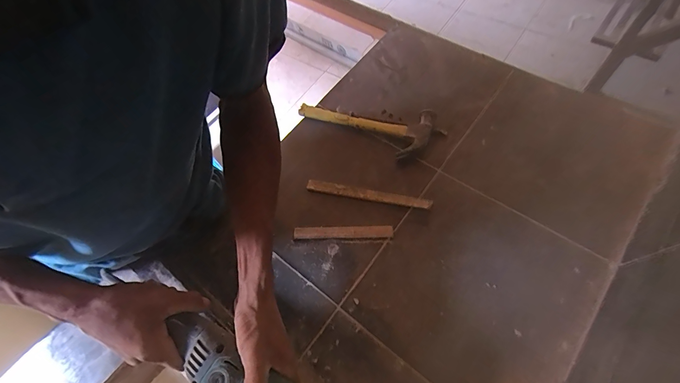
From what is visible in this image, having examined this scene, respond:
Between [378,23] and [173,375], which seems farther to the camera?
[378,23]

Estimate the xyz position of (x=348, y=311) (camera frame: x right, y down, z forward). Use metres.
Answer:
(0.013, 0.186, 0.495)

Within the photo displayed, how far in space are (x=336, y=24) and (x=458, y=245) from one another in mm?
1853

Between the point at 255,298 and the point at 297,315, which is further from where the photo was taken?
the point at 297,315

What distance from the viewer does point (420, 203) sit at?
555 mm

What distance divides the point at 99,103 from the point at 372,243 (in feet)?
1.394

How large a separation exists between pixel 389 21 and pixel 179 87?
2.019 meters

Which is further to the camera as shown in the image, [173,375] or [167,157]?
[173,375]

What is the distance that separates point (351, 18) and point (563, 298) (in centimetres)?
209.2

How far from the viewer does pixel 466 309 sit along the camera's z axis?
18.79 inches

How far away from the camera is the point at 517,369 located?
433 mm

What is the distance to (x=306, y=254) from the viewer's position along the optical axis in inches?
21.52

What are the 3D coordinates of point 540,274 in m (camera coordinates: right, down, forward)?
(0.303, 0.126, 0.483)

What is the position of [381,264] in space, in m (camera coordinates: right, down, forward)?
(0.067, 0.119, 0.519)

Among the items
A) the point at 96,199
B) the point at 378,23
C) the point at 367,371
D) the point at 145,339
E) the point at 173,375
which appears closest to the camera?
the point at 96,199

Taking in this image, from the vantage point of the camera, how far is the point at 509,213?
535 millimetres

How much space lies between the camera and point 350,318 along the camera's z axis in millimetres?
489

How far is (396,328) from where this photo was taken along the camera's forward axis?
0.475m

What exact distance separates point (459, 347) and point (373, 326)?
0.124 meters

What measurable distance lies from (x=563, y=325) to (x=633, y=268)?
0.124 m

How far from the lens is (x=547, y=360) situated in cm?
43.0

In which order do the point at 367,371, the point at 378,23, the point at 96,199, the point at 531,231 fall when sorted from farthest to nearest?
the point at 378,23
the point at 531,231
the point at 367,371
the point at 96,199

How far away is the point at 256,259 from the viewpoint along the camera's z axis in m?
0.378
